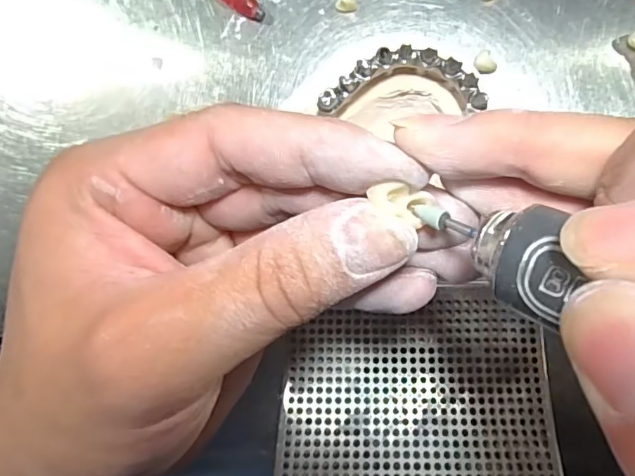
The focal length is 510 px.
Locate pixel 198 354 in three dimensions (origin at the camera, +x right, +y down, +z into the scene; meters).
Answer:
(-0.024, 0.023, 0.113)

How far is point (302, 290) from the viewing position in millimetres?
112

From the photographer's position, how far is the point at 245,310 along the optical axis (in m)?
0.11

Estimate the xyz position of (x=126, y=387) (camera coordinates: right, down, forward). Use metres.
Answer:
(-0.037, 0.029, 0.112)

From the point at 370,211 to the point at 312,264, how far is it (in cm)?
1.7

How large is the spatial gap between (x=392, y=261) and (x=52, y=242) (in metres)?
0.08

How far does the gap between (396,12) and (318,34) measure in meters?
0.03

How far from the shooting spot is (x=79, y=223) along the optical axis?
0.420 feet

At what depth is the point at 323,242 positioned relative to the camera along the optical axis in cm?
11.2

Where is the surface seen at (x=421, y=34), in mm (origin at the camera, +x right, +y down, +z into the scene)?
(44, -85, 203)

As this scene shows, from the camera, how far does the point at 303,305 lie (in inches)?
4.46

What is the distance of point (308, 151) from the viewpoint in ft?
0.36

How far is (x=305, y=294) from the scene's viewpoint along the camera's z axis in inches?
4.42

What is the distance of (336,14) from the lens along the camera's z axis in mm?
207

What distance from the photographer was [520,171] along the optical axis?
0.10 m
